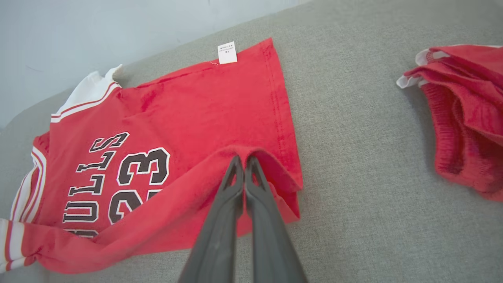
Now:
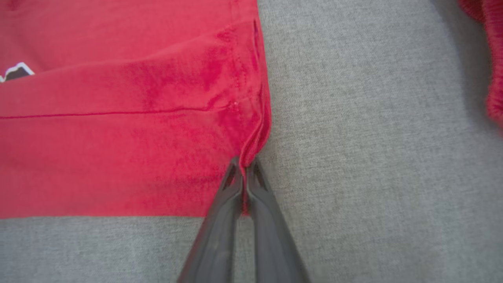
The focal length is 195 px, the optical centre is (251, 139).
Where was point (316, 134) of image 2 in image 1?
[329, 186]
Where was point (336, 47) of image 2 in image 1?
[339, 132]
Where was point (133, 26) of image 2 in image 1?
[222, 124]
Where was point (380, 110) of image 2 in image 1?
[368, 170]
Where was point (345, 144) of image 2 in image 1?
[347, 191]
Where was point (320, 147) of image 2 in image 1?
[332, 193]
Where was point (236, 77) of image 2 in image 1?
[282, 153]
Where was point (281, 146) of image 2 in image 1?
[310, 192]
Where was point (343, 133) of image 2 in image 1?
[346, 185]
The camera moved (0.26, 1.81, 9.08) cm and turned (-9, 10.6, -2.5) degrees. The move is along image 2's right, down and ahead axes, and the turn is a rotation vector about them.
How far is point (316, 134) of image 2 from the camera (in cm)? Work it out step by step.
Same point in image 1: (329, 186)
Lens distortion: small
With the camera's turn undone = (329, 186) rotated by (9, -10.6, 2.5) degrees = (287, 155)
Shift in x = 287 - 316 = -29 px
Pixels from centre = 287 - 251 = 36 px
Depth = (focal length * move right - pixels from centre * move ahead) / shift = (195 * 0.26 - 36 * 9.08) / (-29) = (50.7 - 326.88) / (-29) = -276.18 / (-29) = 9.5 cm
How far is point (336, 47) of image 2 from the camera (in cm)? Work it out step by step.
Same point in image 1: (339, 132)
Lens distortion: small
With the camera's turn undone = (339, 132) rotated by (9, -10.6, 2.5) degrees = (300, 105)
Shift in y = 105 - 47 = 58 px
Pixels from centre = 105 - 139 = -34 px
Depth = (focal length * move down - pixels from centre * move ahead) / shift = (195 * 1.81 - (-34) * 9.08) / 58 = (352.95 - (-308.72)) / 58 = 661.67 / 58 = 11.4 cm
